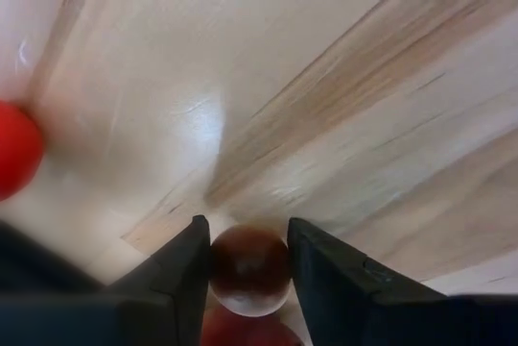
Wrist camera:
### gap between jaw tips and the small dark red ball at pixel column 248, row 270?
1.8 centimetres.

